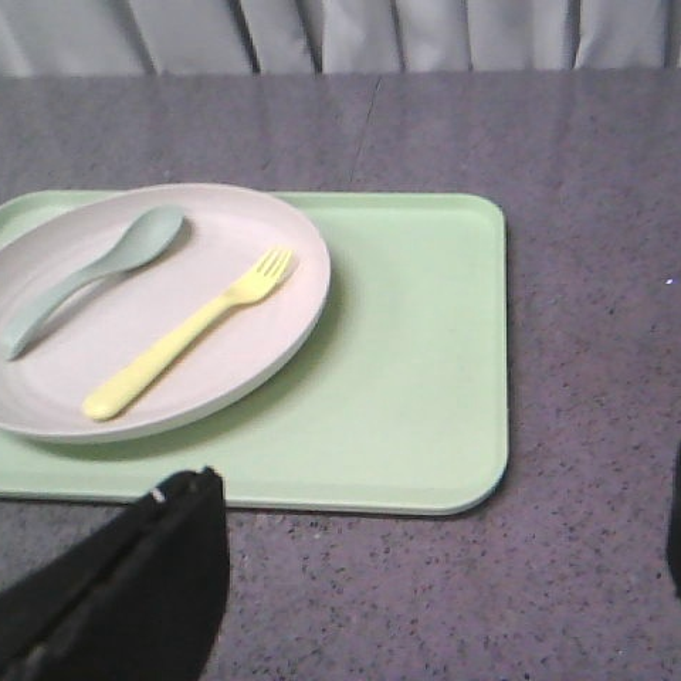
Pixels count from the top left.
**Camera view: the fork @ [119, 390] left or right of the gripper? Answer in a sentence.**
For alignment with the fork @ [119, 390], the direction of travel is left.

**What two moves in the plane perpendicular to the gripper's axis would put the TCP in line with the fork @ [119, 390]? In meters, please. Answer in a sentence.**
To line the gripper up with the fork @ [119, 390] in its own frame, it should move 0.176 meters left and 0.100 meters down.

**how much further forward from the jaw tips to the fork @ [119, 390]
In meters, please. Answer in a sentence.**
Counting only the direction the gripper points, the fork @ [119, 390] is ahead of the jaw tips by 0.252 meters.

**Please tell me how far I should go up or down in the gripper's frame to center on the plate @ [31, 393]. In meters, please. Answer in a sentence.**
The up/down move of the end effector in its own frame that lines it up with the plate @ [31, 393] is 0.103 meters down.

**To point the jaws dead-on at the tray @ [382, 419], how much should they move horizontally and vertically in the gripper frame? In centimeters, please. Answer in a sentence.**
To line the gripper up with the tray @ [382, 419] in its own frame, it should move 3.0 centimeters left and 10.7 centimeters down.

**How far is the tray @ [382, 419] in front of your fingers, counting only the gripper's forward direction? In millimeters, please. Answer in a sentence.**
In the pointing direction, the distance still to close between the jaws and the tray @ [382, 419] is 233 millimeters.

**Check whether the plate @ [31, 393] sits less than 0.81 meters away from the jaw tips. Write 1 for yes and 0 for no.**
1

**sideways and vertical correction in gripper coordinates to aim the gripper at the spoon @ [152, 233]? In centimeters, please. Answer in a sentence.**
The in-plane displacement from the gripper axis to the spoon @ [152, 233] amounts to 20.4 centimeters left and 4.4 centimeters down.

